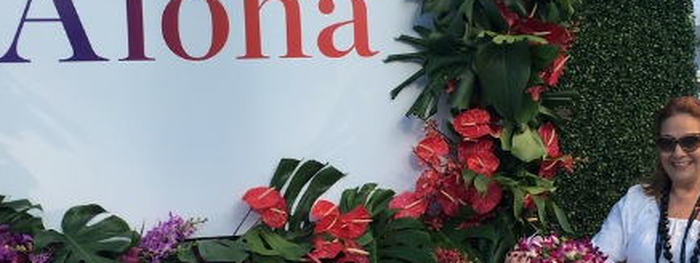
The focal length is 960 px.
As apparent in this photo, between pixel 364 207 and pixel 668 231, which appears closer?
pixel 668 231

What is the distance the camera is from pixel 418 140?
3.46 meters

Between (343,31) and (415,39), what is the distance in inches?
10.2

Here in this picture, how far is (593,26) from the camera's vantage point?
366 centimetres

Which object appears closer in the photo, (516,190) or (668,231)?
(668,231)

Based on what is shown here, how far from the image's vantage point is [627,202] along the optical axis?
9.16 feet

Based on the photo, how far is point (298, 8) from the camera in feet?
11.0

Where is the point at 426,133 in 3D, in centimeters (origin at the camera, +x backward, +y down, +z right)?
(-344, 1, 28)

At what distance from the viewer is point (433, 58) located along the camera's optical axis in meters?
3.40

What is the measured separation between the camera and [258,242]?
3.25 m

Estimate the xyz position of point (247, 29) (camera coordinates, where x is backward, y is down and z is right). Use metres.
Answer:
(-3.32, -0.35, -0.36)

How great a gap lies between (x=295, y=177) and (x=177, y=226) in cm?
44

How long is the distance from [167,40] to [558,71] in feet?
4.59

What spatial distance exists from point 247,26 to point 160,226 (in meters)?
0.75

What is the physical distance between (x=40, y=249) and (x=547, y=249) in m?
1.65

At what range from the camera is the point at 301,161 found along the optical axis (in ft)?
11.1

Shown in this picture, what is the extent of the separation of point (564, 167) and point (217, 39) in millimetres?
1340

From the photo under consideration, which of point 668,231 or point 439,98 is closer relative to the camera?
point 668,231

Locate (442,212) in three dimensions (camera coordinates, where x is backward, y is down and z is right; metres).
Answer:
(-3.50, 0.29, 0.34)

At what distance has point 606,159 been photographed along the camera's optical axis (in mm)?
3739

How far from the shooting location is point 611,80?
146 inches
